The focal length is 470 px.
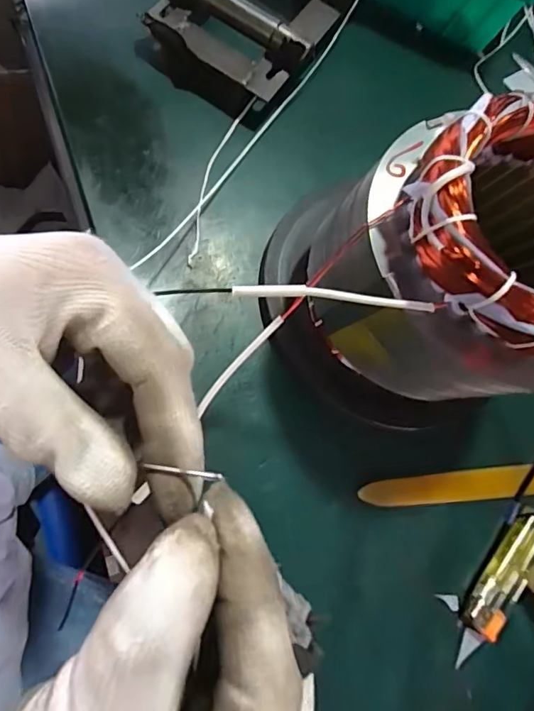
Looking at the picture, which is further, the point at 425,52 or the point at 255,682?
the point at 425,52

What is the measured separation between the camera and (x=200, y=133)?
375mm

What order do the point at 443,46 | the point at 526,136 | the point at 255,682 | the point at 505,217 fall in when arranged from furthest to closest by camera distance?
the point at 443,46, the point at 505,217, the point at 526,136, the point at 255,682

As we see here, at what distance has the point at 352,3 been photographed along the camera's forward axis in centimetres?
38.7

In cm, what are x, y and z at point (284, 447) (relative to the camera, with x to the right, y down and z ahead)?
(0.6, 5.7, 35.4)

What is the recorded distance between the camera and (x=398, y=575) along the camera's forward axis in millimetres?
359

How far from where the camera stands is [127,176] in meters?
0.357

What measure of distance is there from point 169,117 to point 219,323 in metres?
0.188

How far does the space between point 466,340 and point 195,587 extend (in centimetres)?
18.3

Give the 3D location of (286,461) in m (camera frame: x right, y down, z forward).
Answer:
(0.007, 0.066, 0.352)

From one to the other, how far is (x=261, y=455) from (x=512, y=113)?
9.76 inches

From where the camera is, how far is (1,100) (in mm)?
618

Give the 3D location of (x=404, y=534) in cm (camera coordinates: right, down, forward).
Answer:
(8.3, 11.0, 36.5)

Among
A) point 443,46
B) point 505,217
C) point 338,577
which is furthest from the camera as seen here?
point 443,46

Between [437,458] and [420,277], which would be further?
[437,458]

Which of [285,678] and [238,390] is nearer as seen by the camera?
[285,678]

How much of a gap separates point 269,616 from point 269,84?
0.377 m

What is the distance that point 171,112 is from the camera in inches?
14.75

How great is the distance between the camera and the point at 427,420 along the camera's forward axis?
37.6 centimetres

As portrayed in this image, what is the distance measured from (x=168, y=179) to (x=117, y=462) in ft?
0.922

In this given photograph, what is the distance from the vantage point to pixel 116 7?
1.216ft

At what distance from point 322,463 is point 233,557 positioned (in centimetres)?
22.3

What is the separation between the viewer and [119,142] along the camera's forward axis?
1.168ft
